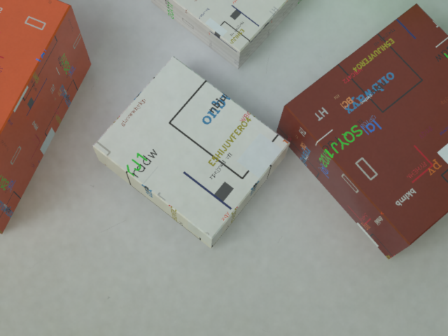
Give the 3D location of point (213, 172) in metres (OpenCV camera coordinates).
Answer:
(-0.006, 0.003, 0.410)

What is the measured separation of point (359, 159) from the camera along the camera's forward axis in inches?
15.61

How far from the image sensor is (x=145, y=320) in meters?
0.414

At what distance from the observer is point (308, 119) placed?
1.320ft

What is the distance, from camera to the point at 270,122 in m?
0.451

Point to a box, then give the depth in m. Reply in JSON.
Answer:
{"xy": [191, 150], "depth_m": 0.413}

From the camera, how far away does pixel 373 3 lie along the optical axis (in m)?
0.477

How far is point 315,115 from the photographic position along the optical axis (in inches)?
15.87

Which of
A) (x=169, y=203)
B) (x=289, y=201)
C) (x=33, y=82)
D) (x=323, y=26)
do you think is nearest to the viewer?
(x=33, y=82)

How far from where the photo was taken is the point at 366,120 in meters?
0.403

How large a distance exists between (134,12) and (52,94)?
92 mm

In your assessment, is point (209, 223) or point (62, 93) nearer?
point (209, 223)

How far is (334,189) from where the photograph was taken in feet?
1.399

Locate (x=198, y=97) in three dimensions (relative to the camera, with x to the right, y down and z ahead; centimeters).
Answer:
(-1.5, -4.1, 42.2)

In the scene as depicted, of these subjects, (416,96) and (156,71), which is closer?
(416,96)

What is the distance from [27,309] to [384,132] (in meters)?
0.227

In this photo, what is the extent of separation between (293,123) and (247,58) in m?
0.071

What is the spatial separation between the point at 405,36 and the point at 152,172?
0.548 feet
